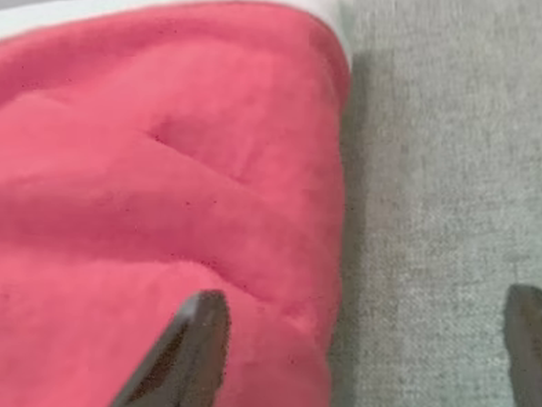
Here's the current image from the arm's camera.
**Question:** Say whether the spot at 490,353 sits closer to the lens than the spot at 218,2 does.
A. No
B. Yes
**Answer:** B.

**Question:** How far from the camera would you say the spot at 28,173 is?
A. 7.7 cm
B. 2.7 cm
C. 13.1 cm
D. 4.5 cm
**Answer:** C.

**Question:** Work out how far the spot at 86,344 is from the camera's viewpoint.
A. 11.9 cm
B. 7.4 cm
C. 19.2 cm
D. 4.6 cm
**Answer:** A.

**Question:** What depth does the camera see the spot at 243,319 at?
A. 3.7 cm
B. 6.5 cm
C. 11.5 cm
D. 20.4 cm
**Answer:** C.

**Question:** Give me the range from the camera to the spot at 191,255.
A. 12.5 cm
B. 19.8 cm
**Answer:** A.

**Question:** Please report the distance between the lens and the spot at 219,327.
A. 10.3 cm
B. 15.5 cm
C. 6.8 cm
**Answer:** A.

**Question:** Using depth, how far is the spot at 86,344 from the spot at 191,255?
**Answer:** 2.3 cm

